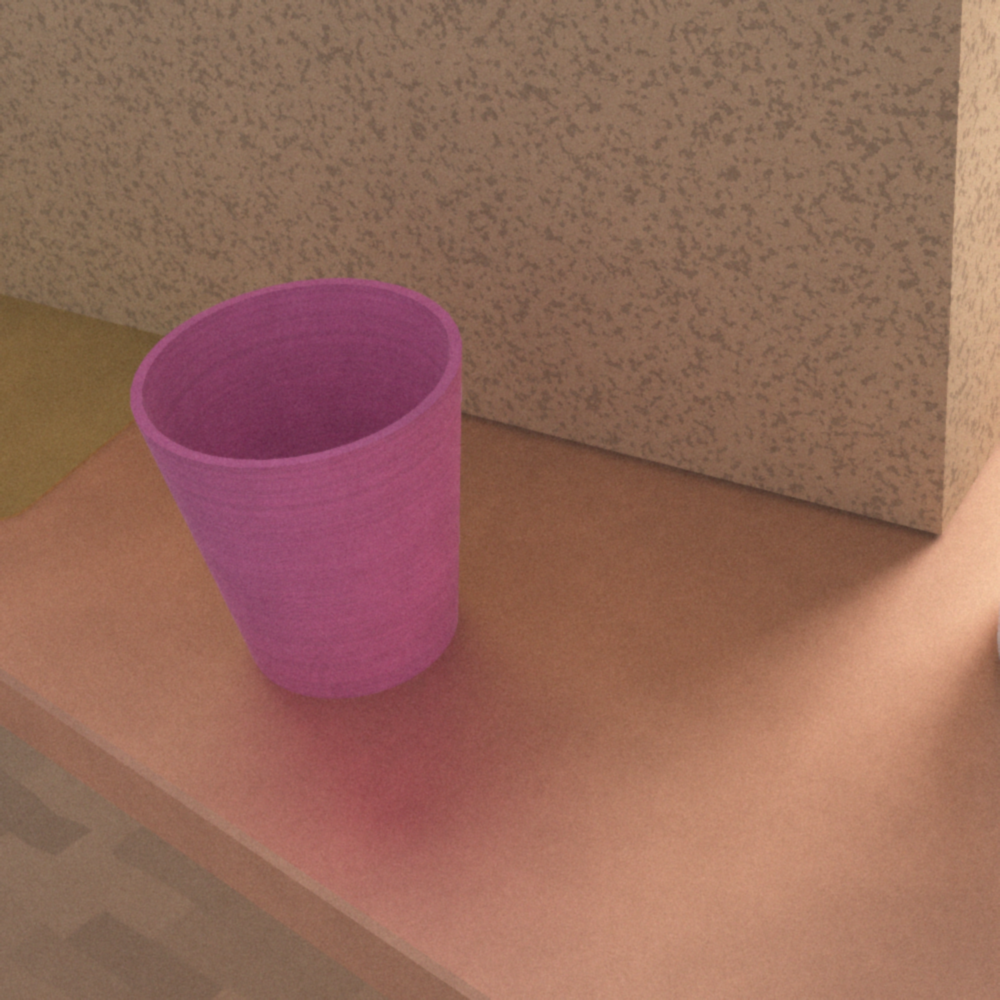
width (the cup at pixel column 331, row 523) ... 7.3 cm
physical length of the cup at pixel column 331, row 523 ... 11.0 cm
